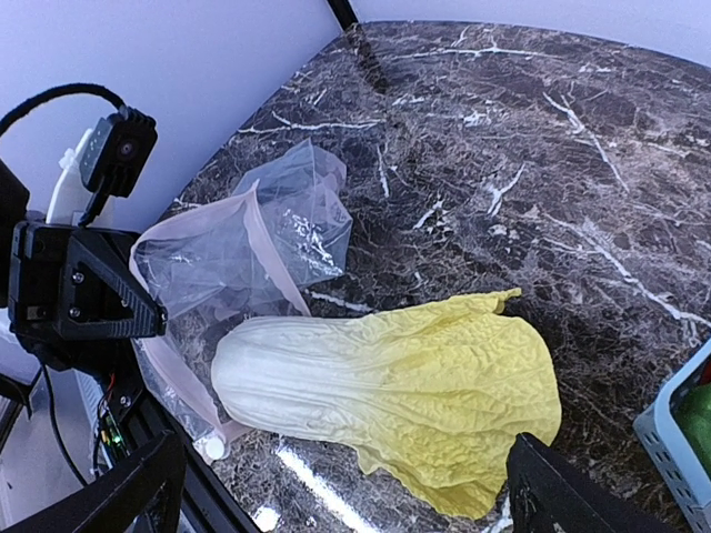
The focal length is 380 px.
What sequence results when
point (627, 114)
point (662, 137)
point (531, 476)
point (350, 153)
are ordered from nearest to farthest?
point (531, 476) → point (662, 137) → point (627, 114) → point (350, 153)

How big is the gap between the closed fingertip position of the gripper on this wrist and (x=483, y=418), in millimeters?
99

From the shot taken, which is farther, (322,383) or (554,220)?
(554,220)

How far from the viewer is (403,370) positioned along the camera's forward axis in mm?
185

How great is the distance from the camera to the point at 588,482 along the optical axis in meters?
0.062

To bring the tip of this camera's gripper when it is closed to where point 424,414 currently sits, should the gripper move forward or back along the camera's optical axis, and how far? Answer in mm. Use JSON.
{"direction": "forward", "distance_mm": 83}

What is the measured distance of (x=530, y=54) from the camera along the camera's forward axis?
41.7 cm

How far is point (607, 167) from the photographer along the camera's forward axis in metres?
0.294

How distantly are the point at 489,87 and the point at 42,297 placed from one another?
0.494m

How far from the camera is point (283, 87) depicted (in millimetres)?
637

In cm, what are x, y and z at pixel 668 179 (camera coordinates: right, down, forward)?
(30.0, -8.2, 25.9)

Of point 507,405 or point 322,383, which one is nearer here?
point 507,405

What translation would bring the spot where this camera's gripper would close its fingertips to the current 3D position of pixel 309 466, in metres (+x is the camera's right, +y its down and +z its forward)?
(-0.029, 0.108, 0.182)

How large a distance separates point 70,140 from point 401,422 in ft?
1.975

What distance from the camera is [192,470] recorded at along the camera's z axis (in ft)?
1.028

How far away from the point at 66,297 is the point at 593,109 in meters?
0.499

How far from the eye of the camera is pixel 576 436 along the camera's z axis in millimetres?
207

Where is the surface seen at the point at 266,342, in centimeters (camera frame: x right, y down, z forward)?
(-4.8, 4.5, 22.3)

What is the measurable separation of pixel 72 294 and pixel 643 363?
1.233ft

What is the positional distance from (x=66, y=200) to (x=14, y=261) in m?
0.053

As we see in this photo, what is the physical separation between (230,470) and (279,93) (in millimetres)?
594

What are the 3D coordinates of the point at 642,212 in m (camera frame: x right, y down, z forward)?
(0.258, -0.047, 0.259)

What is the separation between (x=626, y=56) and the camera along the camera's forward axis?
348mm

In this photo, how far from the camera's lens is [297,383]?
0.205 m

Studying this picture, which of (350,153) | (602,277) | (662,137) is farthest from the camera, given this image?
(350,153)

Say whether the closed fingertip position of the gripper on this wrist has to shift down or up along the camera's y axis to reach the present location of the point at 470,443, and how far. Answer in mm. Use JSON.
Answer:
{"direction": "down", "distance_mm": 36}
